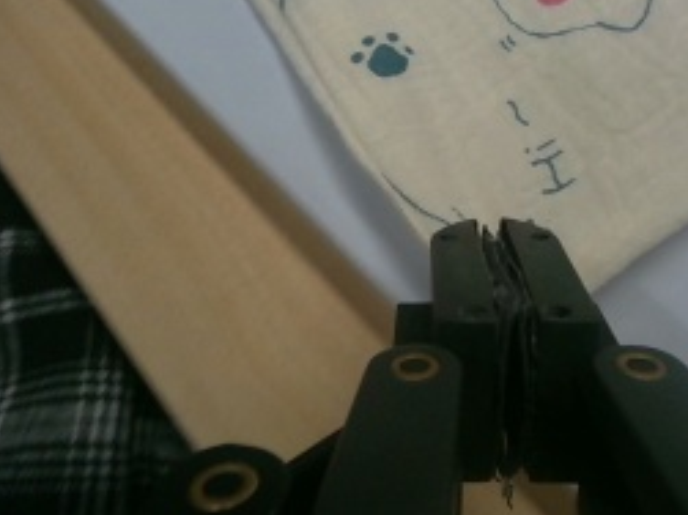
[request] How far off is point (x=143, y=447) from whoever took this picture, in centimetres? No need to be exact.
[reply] Approximately 21 cm.
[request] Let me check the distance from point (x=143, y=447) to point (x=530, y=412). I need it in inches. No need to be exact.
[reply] Approximately 6 in.
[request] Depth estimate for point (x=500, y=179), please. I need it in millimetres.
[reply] Approximately 151 mm.
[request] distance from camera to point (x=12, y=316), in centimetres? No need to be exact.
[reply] Approximately 22 cm.
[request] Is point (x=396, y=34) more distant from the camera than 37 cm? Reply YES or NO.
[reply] NO.
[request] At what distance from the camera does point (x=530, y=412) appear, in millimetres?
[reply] Approximately 76 mm.
